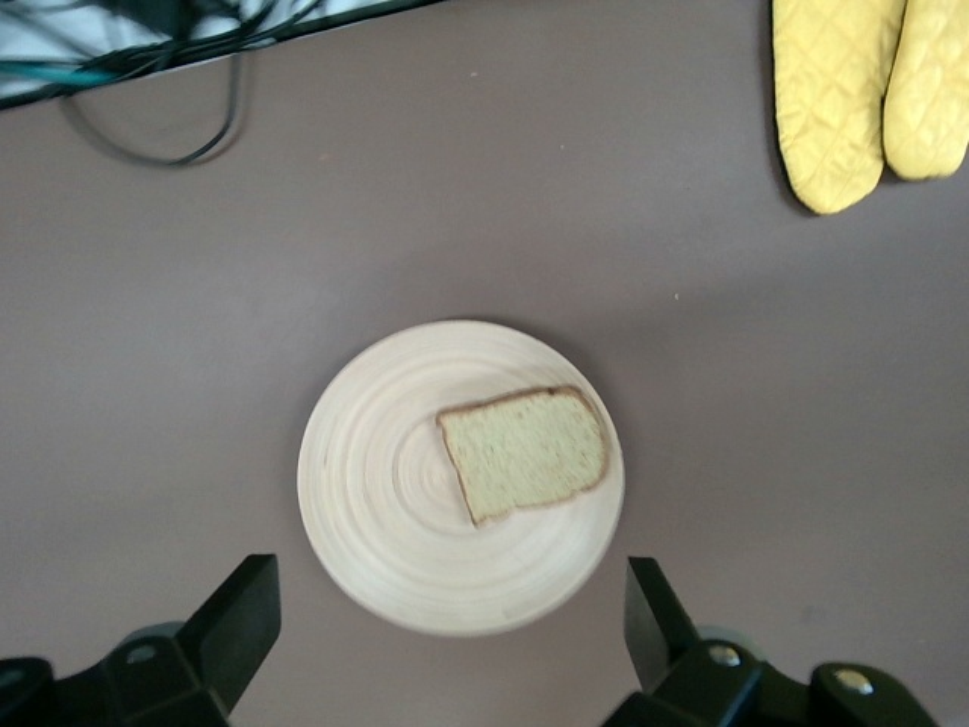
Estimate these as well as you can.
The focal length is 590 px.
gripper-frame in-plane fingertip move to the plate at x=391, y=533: 3.4 inches left, 5.2 inches down
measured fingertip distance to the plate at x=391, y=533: 16.7 inches
